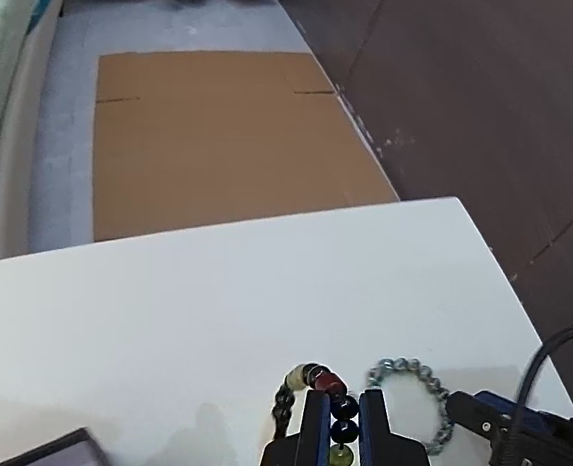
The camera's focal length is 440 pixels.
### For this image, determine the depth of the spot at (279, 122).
110.2 cm

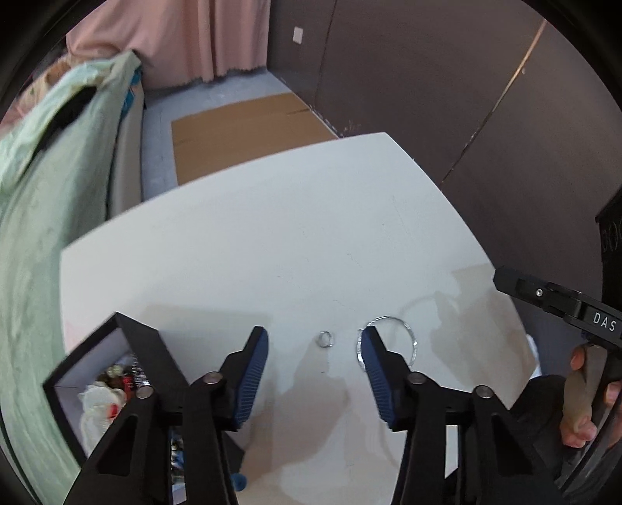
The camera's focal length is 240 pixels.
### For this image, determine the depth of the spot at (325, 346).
16.8 cm

